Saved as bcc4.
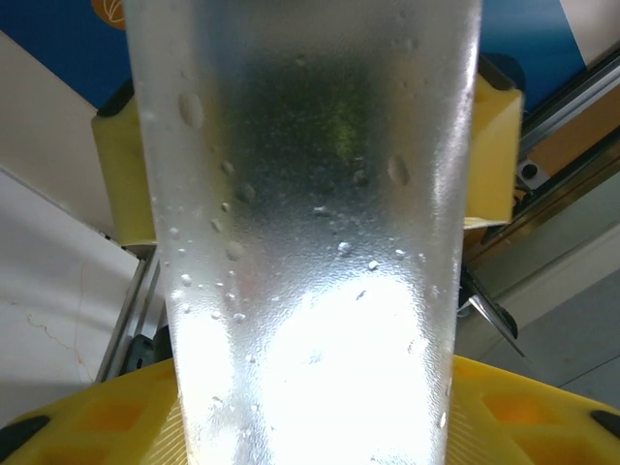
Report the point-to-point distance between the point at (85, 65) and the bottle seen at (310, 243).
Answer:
~59.8 centimeters
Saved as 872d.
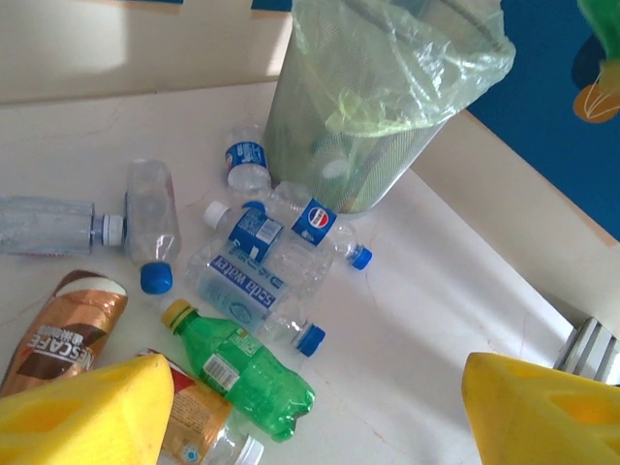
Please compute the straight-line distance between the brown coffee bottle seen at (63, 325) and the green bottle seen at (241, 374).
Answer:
~14.8 centimeters
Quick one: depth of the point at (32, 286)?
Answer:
~36.3 centimeters
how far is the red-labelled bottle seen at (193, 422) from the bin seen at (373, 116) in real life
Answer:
~34.3 centimeters
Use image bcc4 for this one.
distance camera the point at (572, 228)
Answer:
~203.2 centimeters
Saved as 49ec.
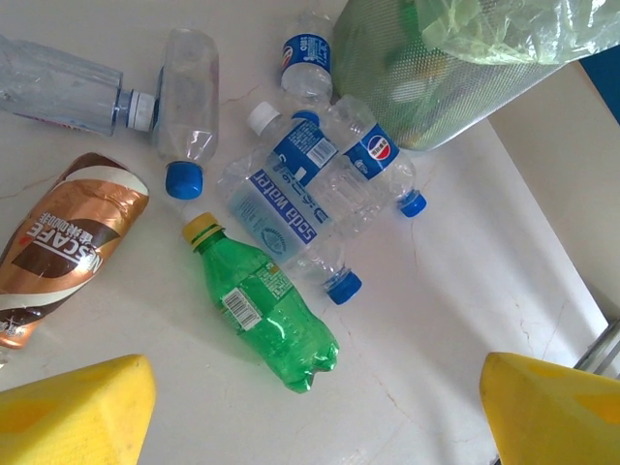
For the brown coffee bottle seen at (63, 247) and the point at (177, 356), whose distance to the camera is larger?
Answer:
the point at (177, 356)
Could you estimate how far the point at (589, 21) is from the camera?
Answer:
~29.1 centimeters
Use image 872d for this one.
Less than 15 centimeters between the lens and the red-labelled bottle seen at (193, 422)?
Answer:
no
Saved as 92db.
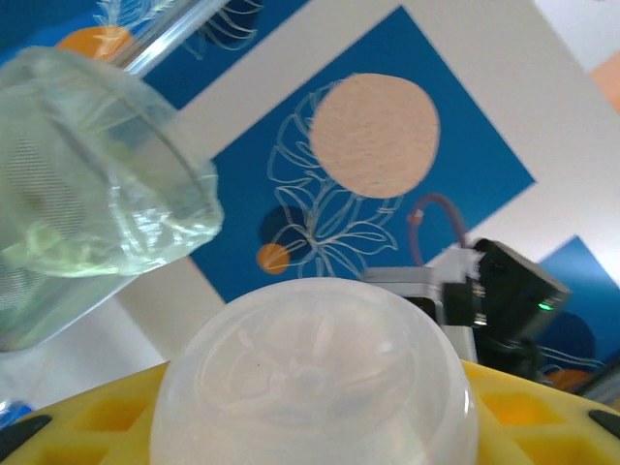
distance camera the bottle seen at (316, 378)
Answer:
~6.0 centimeters
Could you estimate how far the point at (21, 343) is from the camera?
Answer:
~43.8 centimeters
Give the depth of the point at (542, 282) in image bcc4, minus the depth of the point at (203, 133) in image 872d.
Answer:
145.6 centimeters
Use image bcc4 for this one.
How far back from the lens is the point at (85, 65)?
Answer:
~52.3 centimeters
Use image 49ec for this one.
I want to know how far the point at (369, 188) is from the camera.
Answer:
~40.4 centimeters
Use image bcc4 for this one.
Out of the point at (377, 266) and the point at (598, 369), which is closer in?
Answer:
the point at (377, 266)
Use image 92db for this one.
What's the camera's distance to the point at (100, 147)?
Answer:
~33.1 centimeters
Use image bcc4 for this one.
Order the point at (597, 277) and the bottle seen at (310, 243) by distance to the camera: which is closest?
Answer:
the bottle seen at (310, 243)
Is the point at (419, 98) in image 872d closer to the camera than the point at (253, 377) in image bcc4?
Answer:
no
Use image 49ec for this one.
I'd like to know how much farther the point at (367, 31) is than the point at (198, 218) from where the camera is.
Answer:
~9.8 centimeters
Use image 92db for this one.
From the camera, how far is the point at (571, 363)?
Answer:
~70.4 centimeters
